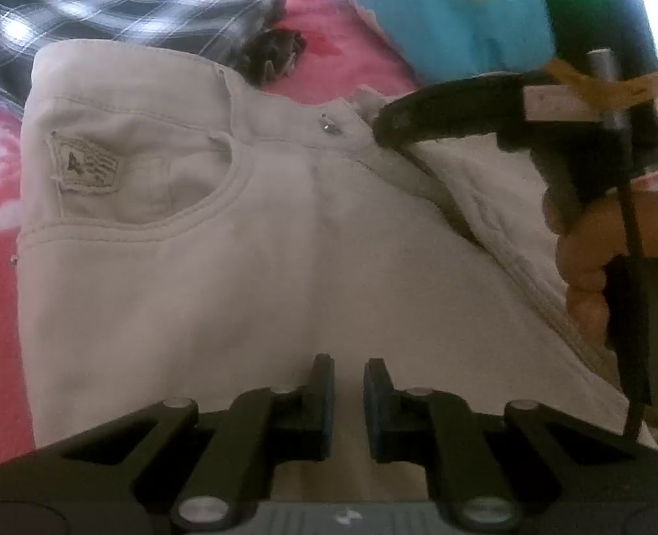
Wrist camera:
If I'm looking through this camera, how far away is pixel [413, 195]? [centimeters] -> Somewhere near 25.3 cm.
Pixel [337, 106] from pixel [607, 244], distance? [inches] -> About 7.9 in apart.
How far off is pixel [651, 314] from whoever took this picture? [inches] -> 5.5 in.
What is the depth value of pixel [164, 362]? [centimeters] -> Estimated at 12.7 cm.
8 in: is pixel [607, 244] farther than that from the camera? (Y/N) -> N.
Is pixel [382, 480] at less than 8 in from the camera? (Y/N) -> Y.
